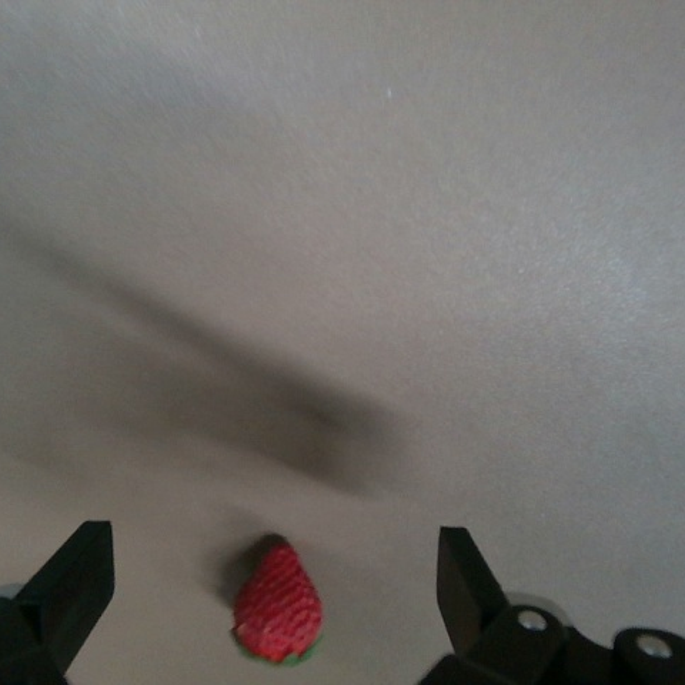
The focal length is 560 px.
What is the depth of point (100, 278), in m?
0.17
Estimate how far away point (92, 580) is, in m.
0.14
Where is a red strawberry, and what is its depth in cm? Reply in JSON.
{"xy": [276, 607], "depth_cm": 17.9}
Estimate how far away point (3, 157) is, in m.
0.16
